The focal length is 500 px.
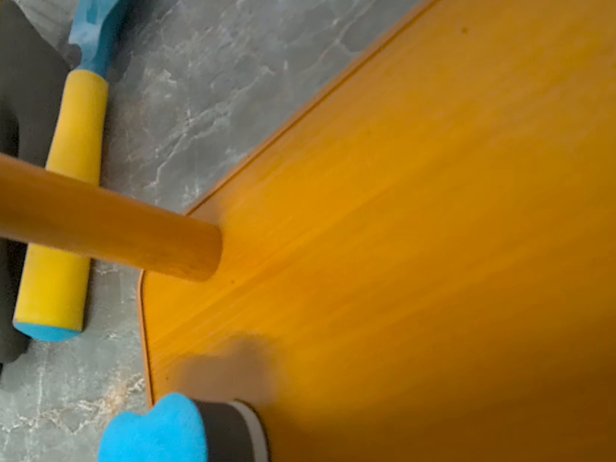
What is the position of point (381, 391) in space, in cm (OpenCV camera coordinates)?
(1.3, 2.9, 9.9)

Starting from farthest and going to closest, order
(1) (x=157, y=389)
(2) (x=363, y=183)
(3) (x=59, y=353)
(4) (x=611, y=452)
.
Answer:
(3) (x=59, y=353)
(1) (x=157, y=389)
(2) (x=363, y=183)
(4) (x=611, y=452)

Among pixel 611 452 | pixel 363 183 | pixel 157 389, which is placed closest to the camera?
pixel 611 452

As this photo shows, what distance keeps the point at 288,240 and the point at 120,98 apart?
0.389 ft

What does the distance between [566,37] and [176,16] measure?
13.5cm

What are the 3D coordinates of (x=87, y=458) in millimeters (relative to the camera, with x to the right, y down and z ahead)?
(-78, 76, 159)

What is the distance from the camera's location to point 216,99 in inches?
6.24

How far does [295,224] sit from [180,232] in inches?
1.16

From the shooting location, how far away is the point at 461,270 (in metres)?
0.096

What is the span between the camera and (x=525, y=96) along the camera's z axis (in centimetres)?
9.8

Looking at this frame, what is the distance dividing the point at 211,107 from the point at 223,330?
6.9 centimetres

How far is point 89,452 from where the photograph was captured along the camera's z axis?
15.9 cm

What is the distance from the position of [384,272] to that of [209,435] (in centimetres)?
4.6

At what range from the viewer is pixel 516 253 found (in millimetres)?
92

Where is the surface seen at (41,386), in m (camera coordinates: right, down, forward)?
(-0.115, 0.062, 0.192)

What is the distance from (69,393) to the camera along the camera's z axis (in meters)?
0.176

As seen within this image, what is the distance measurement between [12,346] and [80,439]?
67 millimetres

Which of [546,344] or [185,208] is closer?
[546,344]

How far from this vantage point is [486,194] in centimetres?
9.7

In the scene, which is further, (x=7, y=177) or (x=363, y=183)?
(x=363, y=183)

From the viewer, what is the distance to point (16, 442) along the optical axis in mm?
196

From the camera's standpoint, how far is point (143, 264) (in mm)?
121

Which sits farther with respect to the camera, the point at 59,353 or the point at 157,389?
the point at 59,353
